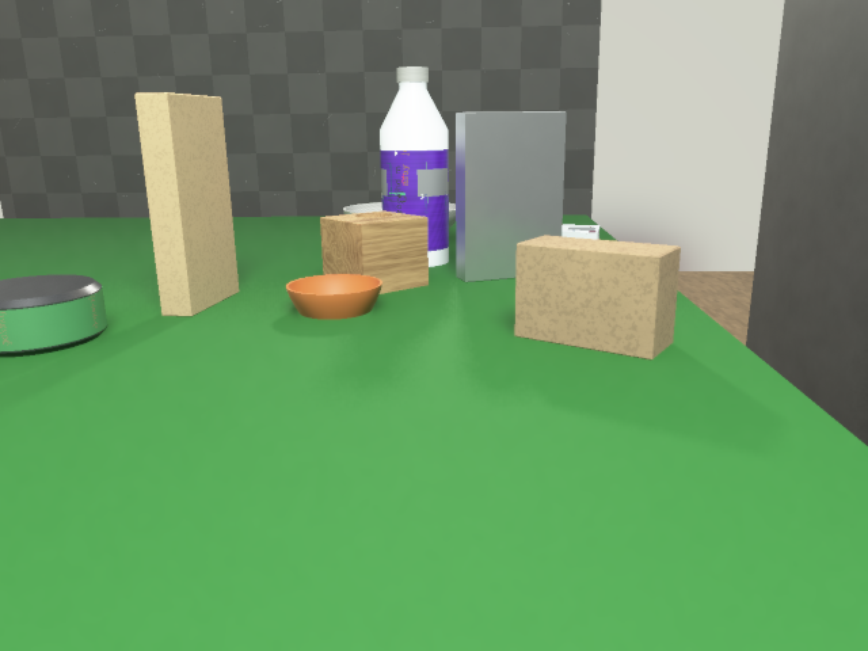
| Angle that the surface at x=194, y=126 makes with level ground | 90° |
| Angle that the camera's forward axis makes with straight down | 74° |
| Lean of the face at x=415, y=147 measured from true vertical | 0° |
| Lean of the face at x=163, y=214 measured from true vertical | 0° |
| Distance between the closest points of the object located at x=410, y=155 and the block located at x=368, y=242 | 3.4cm |
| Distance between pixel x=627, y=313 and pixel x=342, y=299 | 19.3cm |
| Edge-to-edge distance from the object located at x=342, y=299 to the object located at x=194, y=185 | 6.3cm |
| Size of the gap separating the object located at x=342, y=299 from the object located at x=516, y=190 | 9.8cm |
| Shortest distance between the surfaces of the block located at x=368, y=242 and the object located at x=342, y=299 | 0.9cm |
